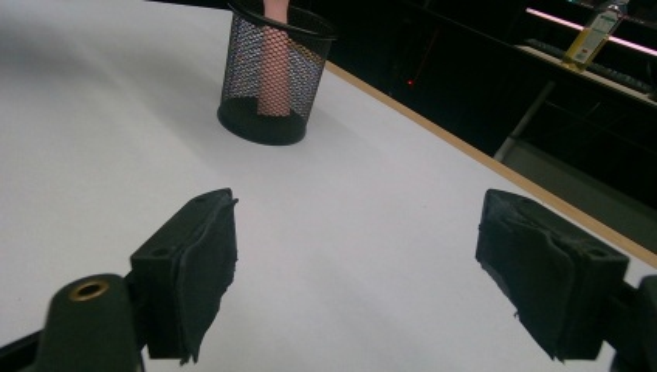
Q1. From where the camera stands, is the spot at pixel [451, 76] or the spot at pixel [265, 352] closer?
A1. the spot at pixel [265, 352]

Q2. From where the camera stands, is the spot at pixel [468, 113] or the spot at pixel [606, 310] closer?
A2. the spot at pixel [606, 310]

Q3. From where the camera stands, is the spot at pixel [354, 157] or the spot at pixel [310, 182] closer?
A3. the spot at pixel [310, 182]

Q4. What is the true 3D distance from the spot at pixel [310, 182] to the spot at pixel [468, 113]?
A4. ~153.2 cm

Q5. I need to know if the spot at pixel [281, 261] is closer than 40 cm to the camera.
A5. yes

